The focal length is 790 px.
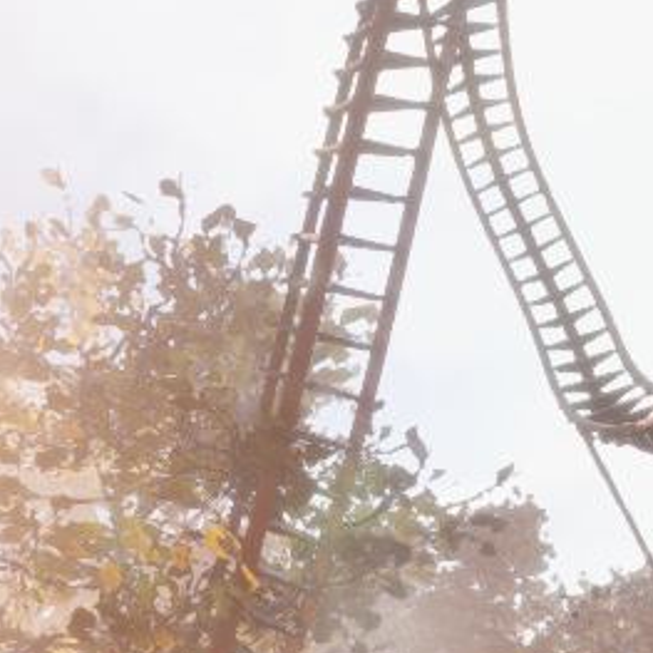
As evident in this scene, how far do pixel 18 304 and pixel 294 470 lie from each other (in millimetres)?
7164

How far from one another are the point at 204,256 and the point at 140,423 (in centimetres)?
529

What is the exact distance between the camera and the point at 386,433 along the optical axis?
17213 millimetres

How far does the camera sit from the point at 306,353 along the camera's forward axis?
14048 mm

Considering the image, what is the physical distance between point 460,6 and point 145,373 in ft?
30.8

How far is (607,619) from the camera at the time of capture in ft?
202

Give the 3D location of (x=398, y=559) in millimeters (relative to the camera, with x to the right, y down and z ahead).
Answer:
(1542, 5088, 17280)

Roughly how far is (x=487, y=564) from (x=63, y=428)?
5937 cm

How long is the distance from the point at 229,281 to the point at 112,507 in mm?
6507

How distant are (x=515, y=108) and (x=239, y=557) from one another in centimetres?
1646

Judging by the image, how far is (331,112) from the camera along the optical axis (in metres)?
15.9

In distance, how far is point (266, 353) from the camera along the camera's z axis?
2241 centimetres

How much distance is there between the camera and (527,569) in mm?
68726

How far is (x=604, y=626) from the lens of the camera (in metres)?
64.5

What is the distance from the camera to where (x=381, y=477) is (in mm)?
15846

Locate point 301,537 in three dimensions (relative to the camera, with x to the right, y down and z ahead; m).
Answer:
(-0.47, 3.83, 14.36)

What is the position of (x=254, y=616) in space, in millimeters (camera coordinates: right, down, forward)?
(-1358, 5406, 14710)

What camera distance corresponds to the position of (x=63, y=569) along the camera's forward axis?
1645 centimetres
